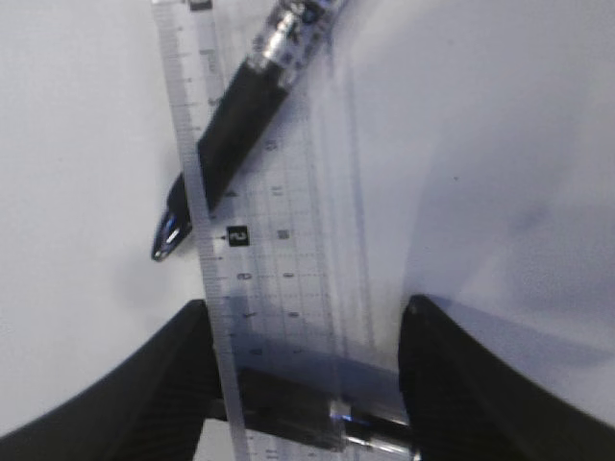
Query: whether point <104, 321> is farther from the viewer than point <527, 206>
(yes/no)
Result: yes
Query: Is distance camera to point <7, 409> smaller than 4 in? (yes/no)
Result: no
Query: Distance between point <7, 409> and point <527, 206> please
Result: approximately 7 in
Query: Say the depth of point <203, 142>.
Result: approximately 4 in
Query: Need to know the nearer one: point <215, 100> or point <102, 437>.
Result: point <102, 437>
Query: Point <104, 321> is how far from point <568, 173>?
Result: approximately 5 in
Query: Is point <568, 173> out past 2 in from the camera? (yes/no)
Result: yes
